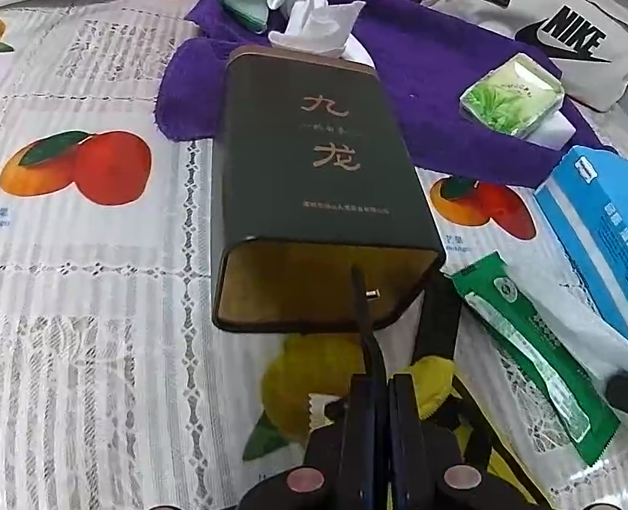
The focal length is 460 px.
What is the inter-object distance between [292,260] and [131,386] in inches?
3.07

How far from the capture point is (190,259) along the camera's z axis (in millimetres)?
199

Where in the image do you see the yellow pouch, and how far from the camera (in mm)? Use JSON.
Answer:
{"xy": [435, 377], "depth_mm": 169}

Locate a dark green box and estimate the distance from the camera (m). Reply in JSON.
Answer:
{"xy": [322, 186], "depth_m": 0.158}

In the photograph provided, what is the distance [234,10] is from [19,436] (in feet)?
0.960

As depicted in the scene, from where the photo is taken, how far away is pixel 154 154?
0.229 m

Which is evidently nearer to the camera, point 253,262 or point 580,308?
point 253,262

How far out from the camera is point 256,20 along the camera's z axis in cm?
31.0

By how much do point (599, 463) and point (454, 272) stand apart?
132 millimetres

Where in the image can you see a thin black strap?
(367, 328)

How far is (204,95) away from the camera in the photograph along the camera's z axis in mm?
225

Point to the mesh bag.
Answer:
[581, 328]

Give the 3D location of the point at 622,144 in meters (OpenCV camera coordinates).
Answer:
(0.373, -0.141, 0.463)

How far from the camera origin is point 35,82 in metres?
0.238

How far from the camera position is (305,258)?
15.1 cm

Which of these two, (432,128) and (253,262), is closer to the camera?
(253,262)

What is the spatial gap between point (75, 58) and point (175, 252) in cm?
17.7

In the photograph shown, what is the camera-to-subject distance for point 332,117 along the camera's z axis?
0.599 ft

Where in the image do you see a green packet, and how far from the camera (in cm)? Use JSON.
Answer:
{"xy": [528, 350], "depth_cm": 21.1}

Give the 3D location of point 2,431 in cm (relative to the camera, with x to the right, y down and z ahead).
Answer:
(-11.6, 6.1, 13.1)

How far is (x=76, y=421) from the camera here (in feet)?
0.471

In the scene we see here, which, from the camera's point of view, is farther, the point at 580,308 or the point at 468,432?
the point at 580,308
